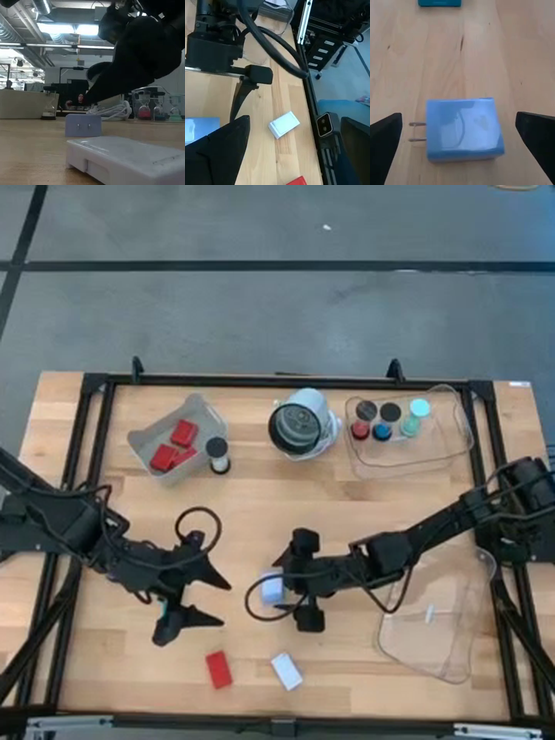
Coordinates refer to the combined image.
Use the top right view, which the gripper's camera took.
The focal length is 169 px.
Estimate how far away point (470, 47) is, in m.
0.201
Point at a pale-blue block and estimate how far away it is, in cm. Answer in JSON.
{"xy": [464, 128], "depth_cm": 12.3}
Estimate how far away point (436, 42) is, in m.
0.205
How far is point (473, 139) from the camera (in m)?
0.119
